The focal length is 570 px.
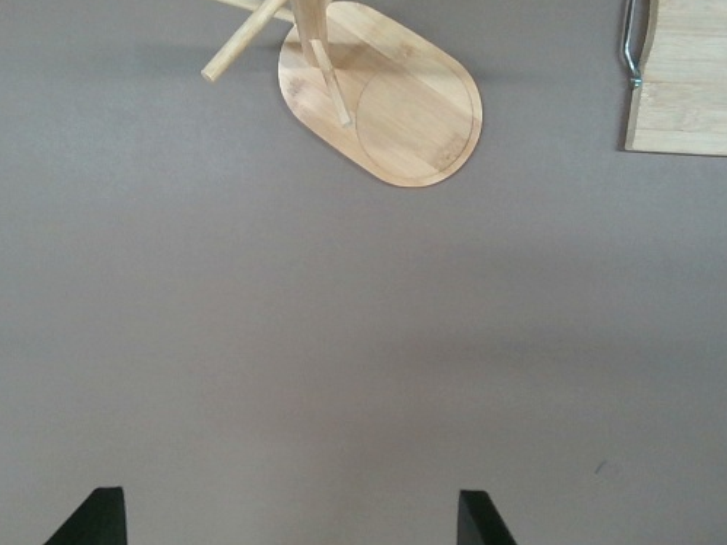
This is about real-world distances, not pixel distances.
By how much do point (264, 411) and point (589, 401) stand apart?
14.63 inches

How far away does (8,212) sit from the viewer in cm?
58.7

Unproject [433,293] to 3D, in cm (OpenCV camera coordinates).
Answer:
(7.6, 2.4, 62.5)

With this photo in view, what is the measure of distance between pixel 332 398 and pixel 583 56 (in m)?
0.445

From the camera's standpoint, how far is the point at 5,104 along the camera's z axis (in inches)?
22.50

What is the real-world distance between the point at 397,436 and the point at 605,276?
291 mm

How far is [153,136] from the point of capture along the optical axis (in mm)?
585

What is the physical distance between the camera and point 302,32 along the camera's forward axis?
17.94 inches

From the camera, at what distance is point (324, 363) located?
0.629m

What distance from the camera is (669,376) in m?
0.653

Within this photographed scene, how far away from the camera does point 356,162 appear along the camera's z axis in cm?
59.9

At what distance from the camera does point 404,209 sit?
61.0 cm

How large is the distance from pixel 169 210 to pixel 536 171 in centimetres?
39.1

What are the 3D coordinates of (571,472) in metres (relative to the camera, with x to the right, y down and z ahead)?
(0.245, 0.236, 0.664)

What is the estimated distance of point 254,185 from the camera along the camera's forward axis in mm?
598

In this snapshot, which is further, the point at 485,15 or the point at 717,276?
the point at 717,276

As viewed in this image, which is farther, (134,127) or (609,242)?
(609,242)

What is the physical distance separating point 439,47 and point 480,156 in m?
0.117

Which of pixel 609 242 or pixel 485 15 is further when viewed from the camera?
pixel 609 242

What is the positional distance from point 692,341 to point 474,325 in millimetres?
247

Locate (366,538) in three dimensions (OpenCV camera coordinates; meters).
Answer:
(0.004, 0.322, 0.663)
